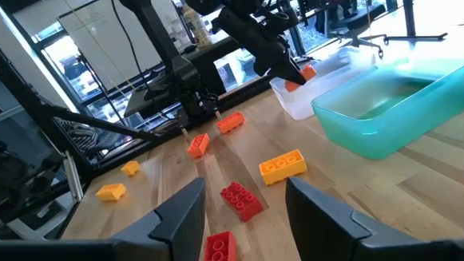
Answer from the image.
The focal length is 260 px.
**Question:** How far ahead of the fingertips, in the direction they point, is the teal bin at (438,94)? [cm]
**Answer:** 22.0

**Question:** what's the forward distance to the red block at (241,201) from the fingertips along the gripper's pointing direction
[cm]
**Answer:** 20.6

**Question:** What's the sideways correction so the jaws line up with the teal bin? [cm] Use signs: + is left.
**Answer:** -25.0

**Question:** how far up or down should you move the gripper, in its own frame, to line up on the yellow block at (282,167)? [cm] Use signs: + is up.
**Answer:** -10.6

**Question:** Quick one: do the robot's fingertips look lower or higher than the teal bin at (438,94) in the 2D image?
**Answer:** Lower.

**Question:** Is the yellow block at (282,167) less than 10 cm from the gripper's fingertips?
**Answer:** No.

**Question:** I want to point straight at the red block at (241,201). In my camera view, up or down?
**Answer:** down

